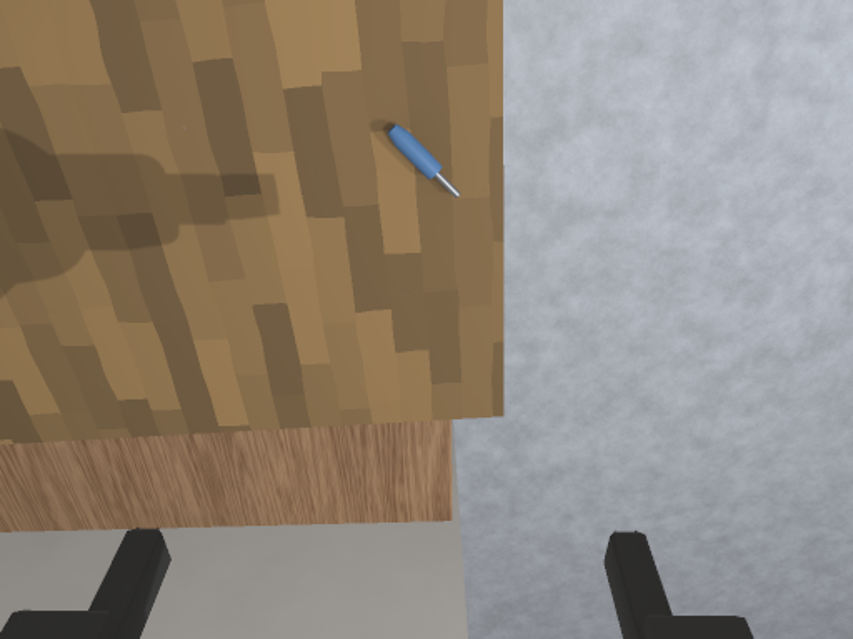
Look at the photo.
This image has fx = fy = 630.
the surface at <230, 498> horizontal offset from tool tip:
Left 13.8 centimetres
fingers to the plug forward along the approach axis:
22.6 centimetres
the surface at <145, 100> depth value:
31.4 centimetres
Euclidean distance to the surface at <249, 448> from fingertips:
32.5 centimetres
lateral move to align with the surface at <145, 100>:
Left 13.4 centimetres
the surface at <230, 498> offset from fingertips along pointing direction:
22.5 centimetres
